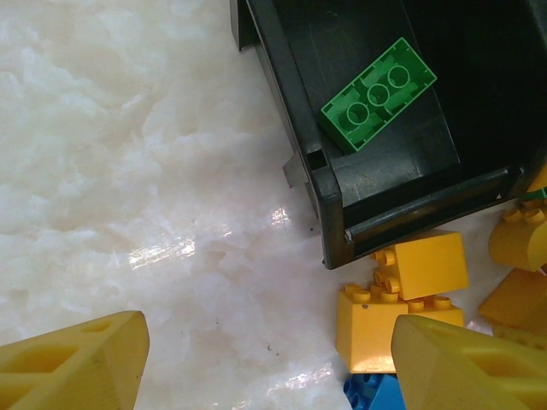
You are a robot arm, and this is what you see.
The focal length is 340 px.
Measured from the camera, the green brick located at (371, 102) is 19.0 cm away.
Looking through the camera, the blue brick located at (369, 392) is about 19.0 cm away.
For the yellow brick located at (422, 266), the width is 3.2 cm.
